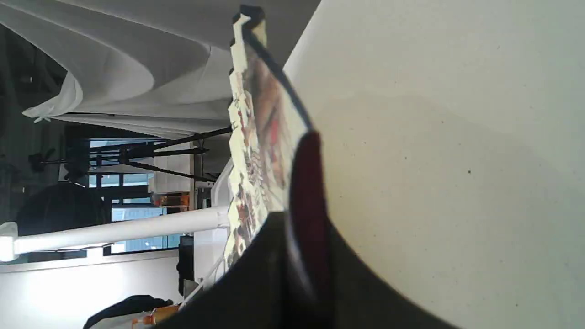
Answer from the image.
**Question:** Give me the range from the camera to the spot at (62, 102). (Unit: feet)
**Answer:** approximately 8.1 ft

**Question:** For this image, determine the depth of the spot at (442, 55). (Unit: feet)
**Answer:** approximately 0.6 ft

**Question:** Which of the two, the spot at (187, 105) or the spot at (90, 21), is further from the camera?
**Answer:** the spot at (187, 105)

**Question:** How far does the spot at (559, 300) lie from the point of view of this shot in feet?
**Answer:** approximately 0.4 ft

**Question:** Estimate the distance that separates the spot at (559, 300) and the spot at (150, 107). (Unit: feet)
**Answer:** approximately 8.7 ft

**Question:** The spot at (150, 107) or the spot at (407, 141): which one is farther away from the camera?
**Answer:** the spot at (150, 107)

